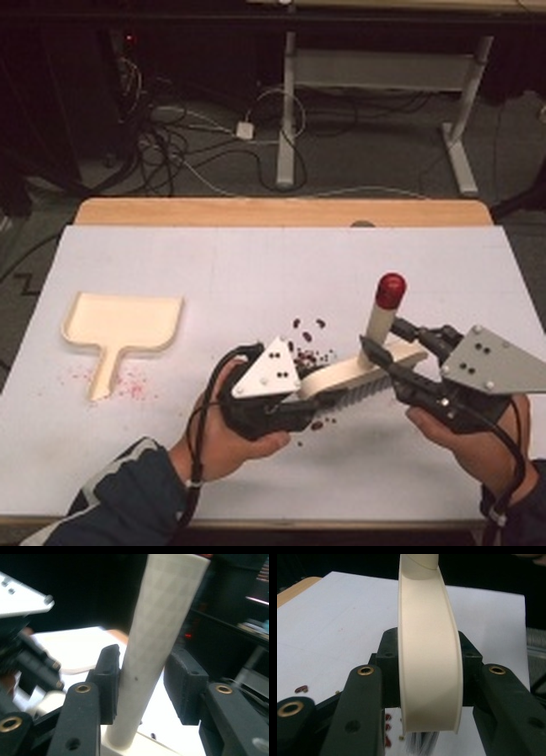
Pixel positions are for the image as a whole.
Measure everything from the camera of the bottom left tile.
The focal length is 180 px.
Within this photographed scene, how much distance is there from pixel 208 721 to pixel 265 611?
1.632m

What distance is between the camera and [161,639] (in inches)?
3.33

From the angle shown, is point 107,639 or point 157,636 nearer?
point 157,636

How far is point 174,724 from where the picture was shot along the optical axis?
0.371 m

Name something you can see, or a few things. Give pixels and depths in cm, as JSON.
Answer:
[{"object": "round handle", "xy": [151, 651], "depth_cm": 8.7}]

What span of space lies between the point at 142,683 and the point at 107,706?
0.023m

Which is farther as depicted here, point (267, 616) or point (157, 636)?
point (267, 616)

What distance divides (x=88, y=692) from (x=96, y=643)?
0.525 m

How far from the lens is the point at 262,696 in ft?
4.875

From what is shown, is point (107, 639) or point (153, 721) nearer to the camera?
point (153, 721)

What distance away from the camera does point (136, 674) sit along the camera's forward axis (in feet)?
0.310

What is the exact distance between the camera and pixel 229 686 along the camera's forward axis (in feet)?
0.249

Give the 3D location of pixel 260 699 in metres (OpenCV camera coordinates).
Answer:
(1.019, 0.366, 1.511)

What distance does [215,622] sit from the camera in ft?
3.635

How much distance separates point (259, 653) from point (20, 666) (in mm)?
1685

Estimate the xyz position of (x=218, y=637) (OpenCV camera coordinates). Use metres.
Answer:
(0.797, -0.162, 1.753)

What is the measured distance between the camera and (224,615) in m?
1.567

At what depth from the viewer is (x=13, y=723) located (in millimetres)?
58
